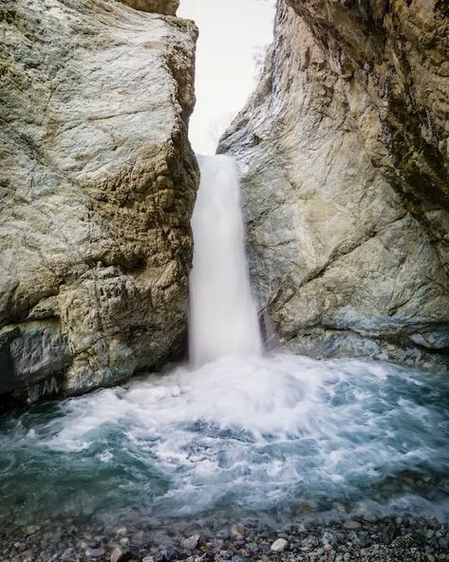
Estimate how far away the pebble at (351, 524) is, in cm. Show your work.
Edge pixels: (343, 524), (360, 524)
Actual size: about 17.7 cm
Apparent size = 360 - 343 = 17 px
Focal length: about 360 px
Distance = focal length * actual size / apparent size = 360 * 17.7 / 17 = 374.8 cm
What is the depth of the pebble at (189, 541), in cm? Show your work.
Edge pixels: (181, 542), (198, 542)
Actual size: about 16.6 cm
Apparent size = 198 - 181 = 17 px
Distance = focal length * actual size / apparent size = 360 * 16.6 / 17 = 351.5 cm
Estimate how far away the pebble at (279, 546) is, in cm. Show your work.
Edge pixels: (271, 545), (287, 545)
Actual size: about 15.9 cm
Apparent size = 287 - 271 = 16 px
Distance = focal length * actual size / apparent size = 360 * 15.9 / 16 = 357.8 cm
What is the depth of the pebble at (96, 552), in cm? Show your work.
Edge pixels: (84, 553), (105, 553)
Actual size: about 20.1 cm
Apparent size = 105 - 84 = 21 px
Distance = focal length * actual size / apparent size = 360 * 20.1 / 21 = 344.6 cm
